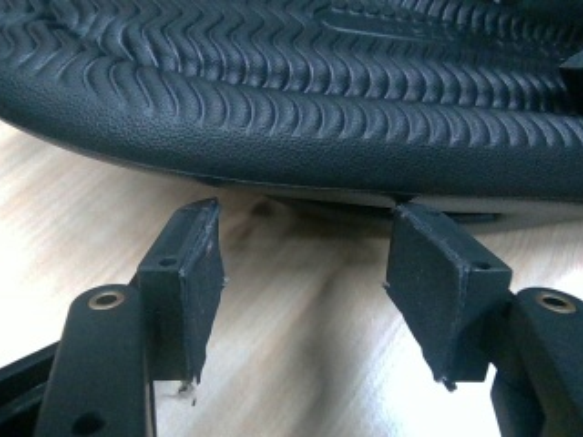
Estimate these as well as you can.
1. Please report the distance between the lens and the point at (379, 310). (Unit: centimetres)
13.7 cm
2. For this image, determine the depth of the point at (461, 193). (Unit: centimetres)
9.4 cm
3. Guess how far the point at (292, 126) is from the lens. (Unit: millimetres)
84 mm
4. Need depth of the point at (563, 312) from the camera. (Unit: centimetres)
6.9 cm
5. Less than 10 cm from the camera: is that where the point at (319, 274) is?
nope
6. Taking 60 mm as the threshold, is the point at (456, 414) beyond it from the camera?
yep
